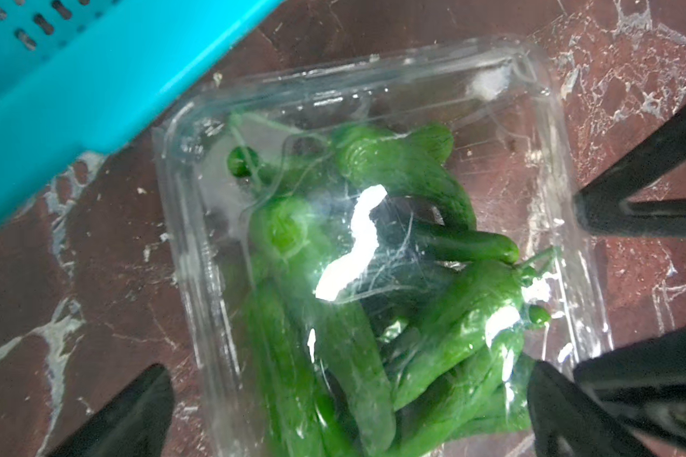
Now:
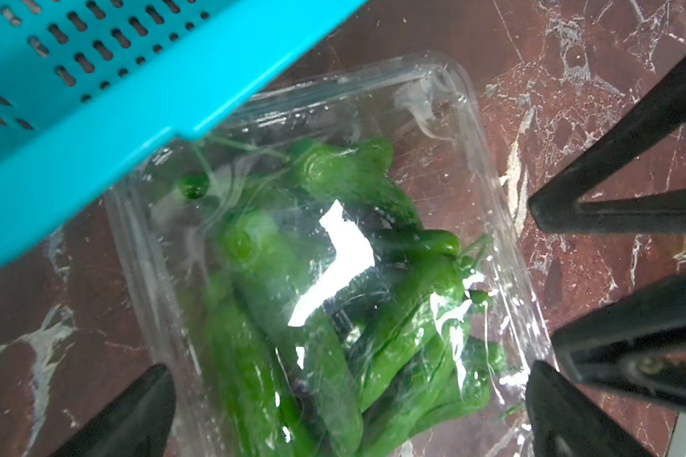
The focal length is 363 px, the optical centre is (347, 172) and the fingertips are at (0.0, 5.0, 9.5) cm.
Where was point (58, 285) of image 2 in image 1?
[64, 280]
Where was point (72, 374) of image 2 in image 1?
[84, 364]
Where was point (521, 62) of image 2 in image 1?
[563, 13]
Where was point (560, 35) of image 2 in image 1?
out of view
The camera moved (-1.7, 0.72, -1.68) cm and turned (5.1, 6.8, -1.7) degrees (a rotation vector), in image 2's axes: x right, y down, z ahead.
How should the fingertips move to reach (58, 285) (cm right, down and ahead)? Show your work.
Same point in image 1: (64, 280)
Lens distortion: small
Corrected for the turn = (64, 280) rotated by (-5.1, -6.8, 1.7) degrees = (-28, 320)
Shift in x = -28 - 58 = -86 px
Pixels from centre = -28 - 347 = -375 px
Depth = (focal length * move right - pixels from centre * move ahead) / shift = (363 * (-1.7) - (-375) * (-1.68)) / (-86) = (-617.1 - 630) / (-86) = -1247.1 / (-86) = 14.5 cm
Right of the camera: about -11.6 cm
Down from the camera: about 4.3 cm
From the fingertips = (right, down, depth) - fingertips = (-11.6, 4.3, 14.5) - (0.0, 5.0, 9.5) = (-11.6, -0.7, 5.0) cm
Would the fingertips close on that exact spot? no
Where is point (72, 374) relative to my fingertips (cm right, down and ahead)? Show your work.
Same point in image 1: (84, 364)
Lens distortion: small
Corrected for the turn = (84, 364) rotated by (-5.1, -6.8, 1.7) degrees = (-14, 421)
Shift in x = -14 - 72 = -86 px
Pixels from centre = -14 - 347 = -361 px
Depth = (focal length * move right - pixels from centre * move ahead) / shift = (363 * (-1.7) - (-361) * (-1.68)) / (-86) = (-617.1 - 606.48) / (-86) = -1223.58 / (-86) = 14.2 cm
Right of the camera: about -10.8 cm
Down from the camera: about 7.4 cm
From the fingertips = (right, down, depth) - fingertips = (-10.8, 7.4, 14.2) - (0.0, 5.0, 9.5) = (-10.8, 2.4, 4.7) cm
Would the fingertips close on that exact spot? no
